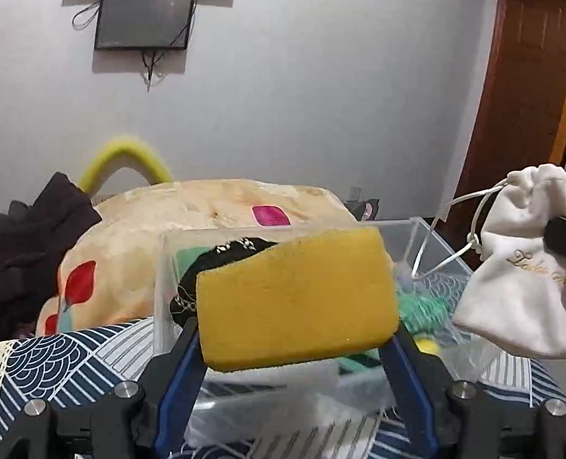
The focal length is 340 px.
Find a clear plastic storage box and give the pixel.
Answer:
(182, 268)

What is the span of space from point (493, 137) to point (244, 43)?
162.0 centimetres

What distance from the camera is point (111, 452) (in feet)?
0.167

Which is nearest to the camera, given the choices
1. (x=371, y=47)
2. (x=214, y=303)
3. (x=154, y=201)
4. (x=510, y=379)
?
(x=214, y=303)

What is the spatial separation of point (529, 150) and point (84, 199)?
2151 mm

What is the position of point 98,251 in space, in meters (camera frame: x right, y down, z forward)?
(-0.334, 0.038, 0.542)

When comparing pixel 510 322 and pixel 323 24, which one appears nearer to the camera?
pixel 510 322

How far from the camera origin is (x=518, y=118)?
1.599 m

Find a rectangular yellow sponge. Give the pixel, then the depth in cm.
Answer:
(296, 304), 10.4 cm

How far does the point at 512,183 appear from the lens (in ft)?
0.507

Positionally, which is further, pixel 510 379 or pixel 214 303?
pixel 510 379

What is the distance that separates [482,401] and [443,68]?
219.1 centimetres

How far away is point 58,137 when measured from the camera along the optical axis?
119.5cm

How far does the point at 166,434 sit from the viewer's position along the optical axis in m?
0.066

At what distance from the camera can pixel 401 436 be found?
0.204 meters

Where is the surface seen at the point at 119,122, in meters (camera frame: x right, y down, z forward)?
(-0.716, -0.470, 1.289)

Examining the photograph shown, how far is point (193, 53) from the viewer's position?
4.164ft

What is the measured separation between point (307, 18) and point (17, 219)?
143.2 centimetres

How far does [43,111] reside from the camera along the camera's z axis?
43.79 inches
